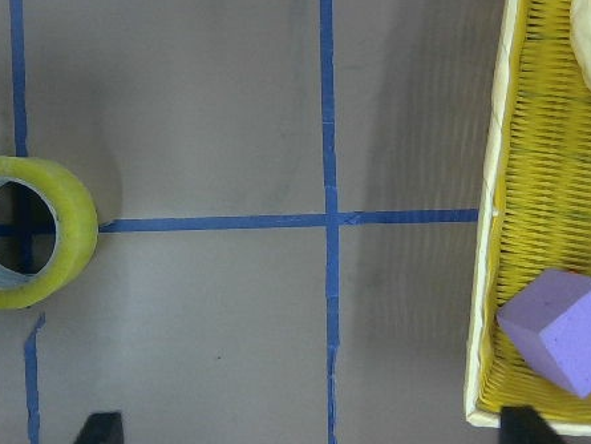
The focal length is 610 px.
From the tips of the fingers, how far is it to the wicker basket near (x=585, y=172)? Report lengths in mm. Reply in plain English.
The gap between the jaw tips and the wicker basket is about 409 mm.

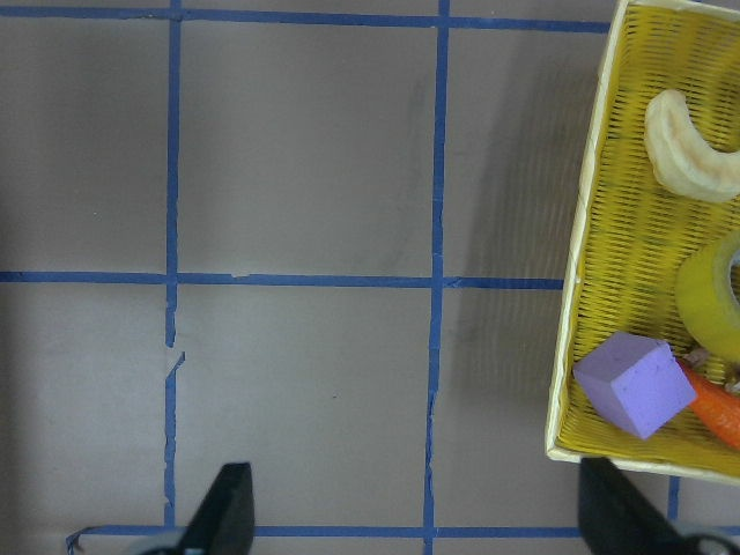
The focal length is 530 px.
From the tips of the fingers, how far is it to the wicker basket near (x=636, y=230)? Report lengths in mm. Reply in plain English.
The gap between the jaw tips and the wicker basket is about 423 mm.

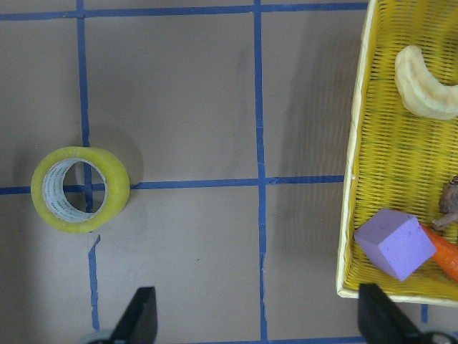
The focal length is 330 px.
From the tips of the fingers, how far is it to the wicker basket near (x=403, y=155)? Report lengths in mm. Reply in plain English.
The gap between the jaw tips and the wicker basket is about 391 mm.

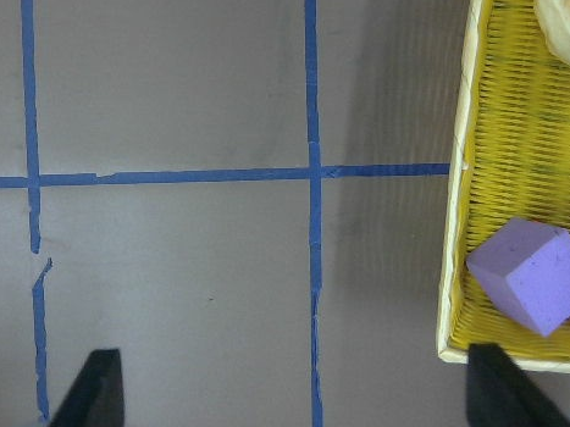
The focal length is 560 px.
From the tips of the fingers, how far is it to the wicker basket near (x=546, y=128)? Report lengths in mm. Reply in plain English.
The gap between the jaw tips and the wicker basket is about 409 mm.

